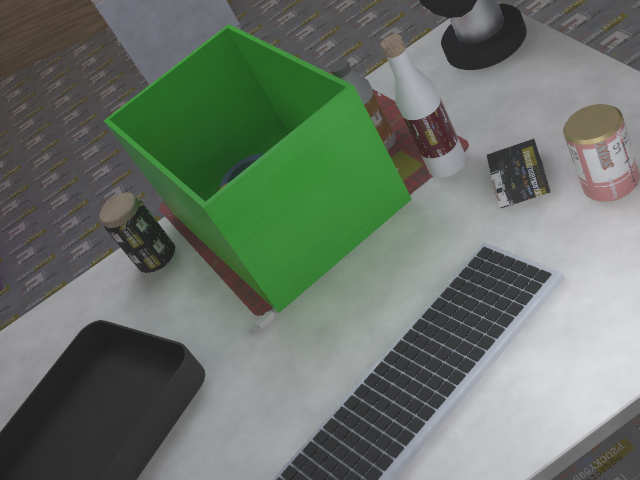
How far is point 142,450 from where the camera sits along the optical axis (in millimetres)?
1234

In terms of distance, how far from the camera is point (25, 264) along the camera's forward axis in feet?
9.767

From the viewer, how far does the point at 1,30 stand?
3.992 metres

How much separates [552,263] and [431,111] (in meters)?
0.281

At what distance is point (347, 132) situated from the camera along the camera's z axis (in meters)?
1.271

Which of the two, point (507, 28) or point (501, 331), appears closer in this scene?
point (501, 331)

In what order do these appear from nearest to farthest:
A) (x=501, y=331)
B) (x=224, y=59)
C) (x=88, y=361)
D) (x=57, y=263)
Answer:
(x=501, y=331)
(x=88, y=361)
(x=224, y=59)
(x=57, y=263)

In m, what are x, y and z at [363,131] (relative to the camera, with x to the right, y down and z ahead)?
(0.060, -0.150, 1.284)

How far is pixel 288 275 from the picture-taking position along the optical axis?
131.6 cm

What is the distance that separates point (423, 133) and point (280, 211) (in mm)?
240

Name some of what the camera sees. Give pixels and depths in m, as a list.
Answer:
- keyboard (426,370): 1.128 m
- can (601,152): 1.152 m

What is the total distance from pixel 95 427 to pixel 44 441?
8.9cm

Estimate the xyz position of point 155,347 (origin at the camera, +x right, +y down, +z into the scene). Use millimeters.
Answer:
(-242, 158, 1372)

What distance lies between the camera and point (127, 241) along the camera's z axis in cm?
148.2

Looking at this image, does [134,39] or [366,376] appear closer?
[366,376]

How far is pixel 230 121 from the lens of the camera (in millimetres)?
1600

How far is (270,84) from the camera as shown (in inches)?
61.02

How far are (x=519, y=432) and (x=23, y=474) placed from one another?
0.719 meters
